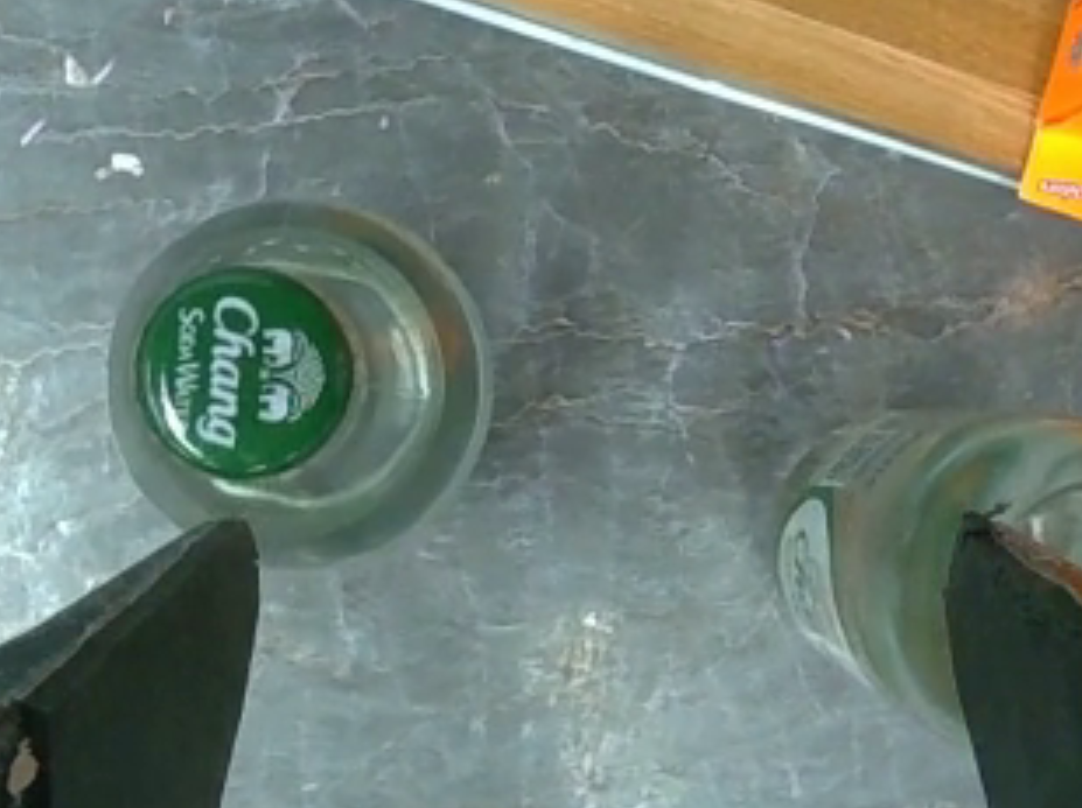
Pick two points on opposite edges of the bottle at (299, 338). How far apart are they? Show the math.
True span ≈ 5.6 cm
Opposite edges: (299, 204), (299, 561)
Span in pixels = 561 - 204 = 357 px
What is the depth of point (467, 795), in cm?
33.9
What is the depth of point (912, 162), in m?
0.355
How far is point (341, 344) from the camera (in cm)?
17.3
